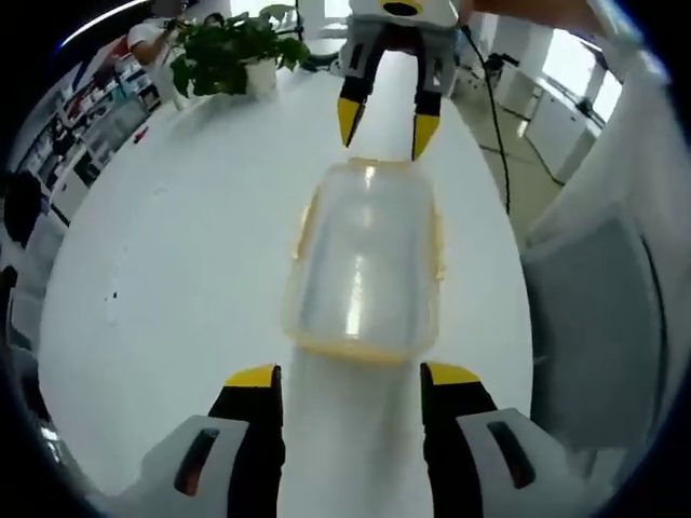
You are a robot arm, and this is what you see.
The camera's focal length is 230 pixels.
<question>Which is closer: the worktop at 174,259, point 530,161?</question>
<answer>the worktop at 174,259</answer>
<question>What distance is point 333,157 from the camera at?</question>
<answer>approx. 32.7 cm</answer>
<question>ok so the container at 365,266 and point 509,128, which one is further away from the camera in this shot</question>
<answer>point 509,128</answer>
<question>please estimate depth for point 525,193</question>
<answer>approx. 149.1 cm</answer>
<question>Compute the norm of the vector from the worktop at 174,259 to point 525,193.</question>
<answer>approx. 221.0 cm</answer>
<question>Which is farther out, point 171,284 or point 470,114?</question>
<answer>point 470,114</answer>
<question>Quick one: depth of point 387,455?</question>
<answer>approx. 15.4 cm</answer>
